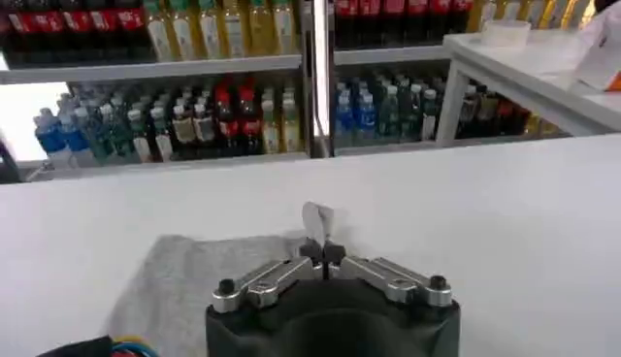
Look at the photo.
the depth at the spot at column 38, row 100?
The depth is 104 cm.
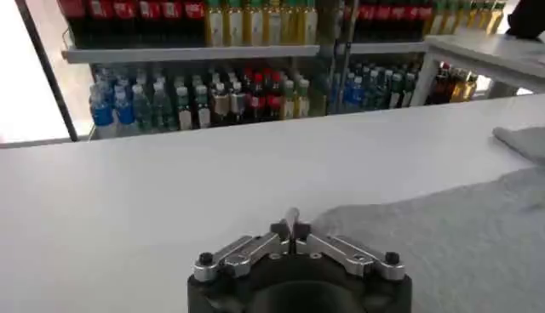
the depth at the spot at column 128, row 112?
The depth is 103 cm.
